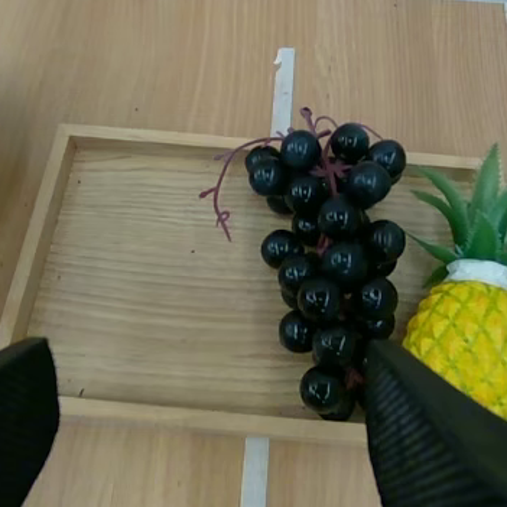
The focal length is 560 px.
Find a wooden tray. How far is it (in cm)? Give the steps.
Position in the image: (159, 314)
Opposite edges: (176, 426), (203, 136)
Span in pixels = √((203 - 176)² + (426 - 136)²) = 291 px
Physical span ≈ 15.9 cm
Depth = focal length · physical span / span in pixels = 560 · 15.9 / 291 = 30.6 cm
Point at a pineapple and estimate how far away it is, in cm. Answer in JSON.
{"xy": [470, 332], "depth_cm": 23.7}
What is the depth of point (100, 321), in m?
0.29
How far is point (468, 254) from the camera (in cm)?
26.1
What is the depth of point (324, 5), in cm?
40.8
